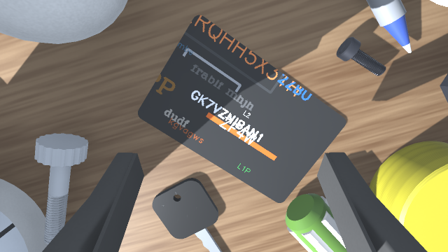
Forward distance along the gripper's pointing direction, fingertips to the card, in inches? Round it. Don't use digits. One inch.
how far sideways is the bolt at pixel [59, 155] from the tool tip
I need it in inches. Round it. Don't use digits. Three inches left.
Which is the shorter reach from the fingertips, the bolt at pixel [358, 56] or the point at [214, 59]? The point at [214, 59].
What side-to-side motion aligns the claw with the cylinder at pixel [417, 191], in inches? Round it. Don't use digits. Three inches right.
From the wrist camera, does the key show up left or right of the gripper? Left.
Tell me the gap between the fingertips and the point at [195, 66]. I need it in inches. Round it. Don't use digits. Two inches.
